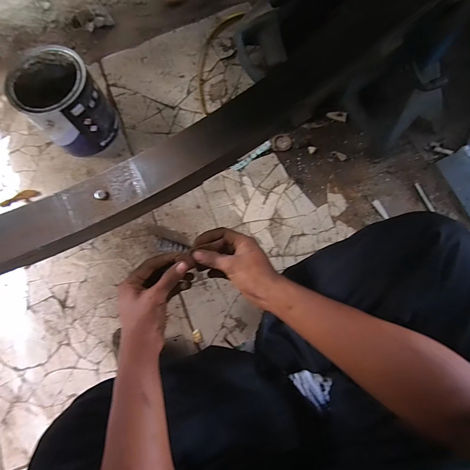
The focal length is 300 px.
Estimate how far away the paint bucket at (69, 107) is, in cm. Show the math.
Edges: (21, 58), (113, 142)
True size ≈ 26.6 cm
Size in the image = √((113 − 21)² + (142 − 58)²) = 125 px
Depth = focal length × true size / size in the image = 300 × 26.6 / 125 = 63.8 cm
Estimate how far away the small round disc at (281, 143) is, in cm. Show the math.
Edges: (270, 142), (292, 142)
True size ≈ 5.0 cm
Size in the image = 292 − 270 = 22 px
Depth = focal length × true size / size in the image = 300 × 5.0 / 22 = 68.2 cm
